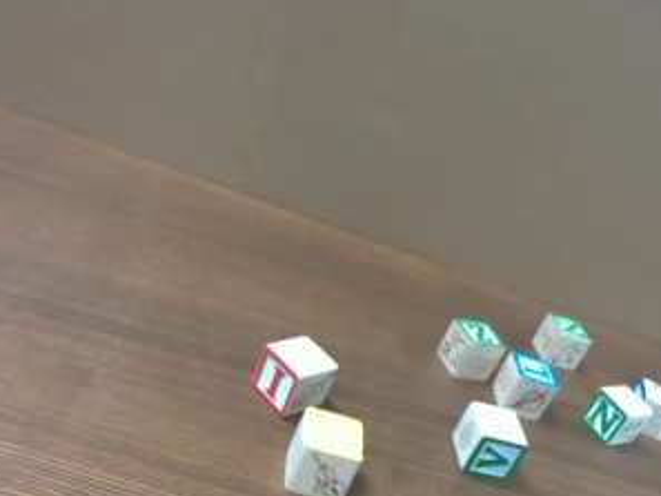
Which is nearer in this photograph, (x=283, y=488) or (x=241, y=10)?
(x=283, y=488)

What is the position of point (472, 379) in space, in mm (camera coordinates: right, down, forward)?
(99, 91, 489)

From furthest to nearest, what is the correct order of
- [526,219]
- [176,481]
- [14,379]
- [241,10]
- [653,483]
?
[526,219] → [241,10] → [653,483] → [14,379] → [176,481]

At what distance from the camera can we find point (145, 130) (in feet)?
2.012

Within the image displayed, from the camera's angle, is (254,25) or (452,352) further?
(254,25)

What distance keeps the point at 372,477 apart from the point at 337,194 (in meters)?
0.306

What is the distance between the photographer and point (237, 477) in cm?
33.5

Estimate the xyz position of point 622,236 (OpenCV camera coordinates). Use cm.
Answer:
(25.8, -1.0, 62.5)

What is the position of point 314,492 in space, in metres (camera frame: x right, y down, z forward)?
(-0.007, 0.117, 0.339)

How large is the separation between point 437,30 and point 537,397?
28.9 centimetres

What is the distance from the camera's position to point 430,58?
57.5 cm

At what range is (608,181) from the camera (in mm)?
605

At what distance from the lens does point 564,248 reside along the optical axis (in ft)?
2.075

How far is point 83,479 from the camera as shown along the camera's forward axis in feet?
0.999

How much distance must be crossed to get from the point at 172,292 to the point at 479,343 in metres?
0.202

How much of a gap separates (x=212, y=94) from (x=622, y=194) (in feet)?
1.152

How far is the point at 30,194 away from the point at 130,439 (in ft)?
0.761

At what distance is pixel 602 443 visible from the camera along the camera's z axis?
477 mm

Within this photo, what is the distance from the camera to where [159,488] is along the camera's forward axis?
0.314 metres

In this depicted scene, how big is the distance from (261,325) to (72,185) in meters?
0.182

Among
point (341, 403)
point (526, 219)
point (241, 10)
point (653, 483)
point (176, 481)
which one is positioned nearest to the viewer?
point (176, 481)

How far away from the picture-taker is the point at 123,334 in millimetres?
400

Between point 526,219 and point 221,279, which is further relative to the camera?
point 526,219
